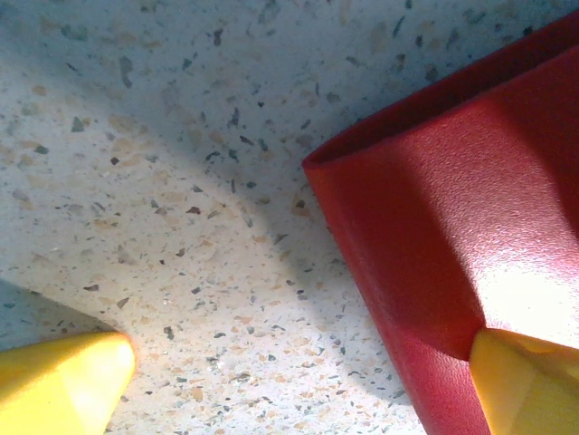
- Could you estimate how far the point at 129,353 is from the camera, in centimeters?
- 9.1cm.
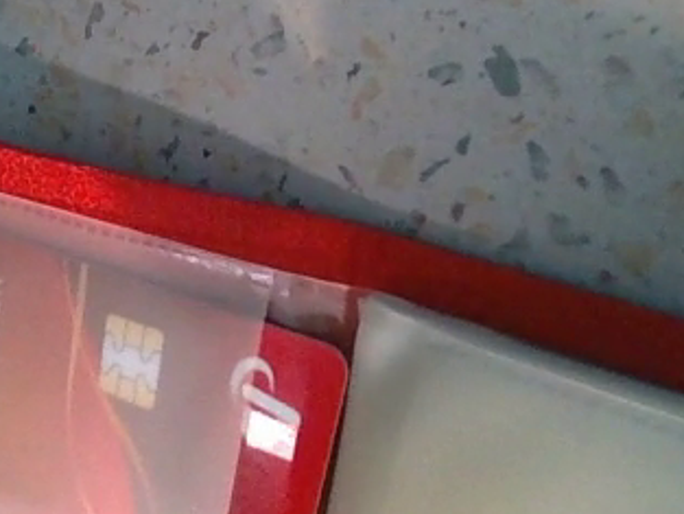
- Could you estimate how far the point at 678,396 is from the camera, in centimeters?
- 8.3cm.
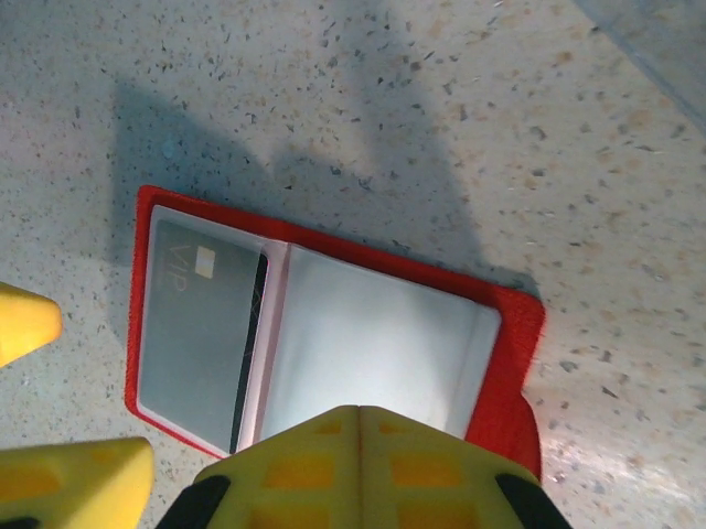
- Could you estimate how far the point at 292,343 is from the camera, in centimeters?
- 15.3cm.
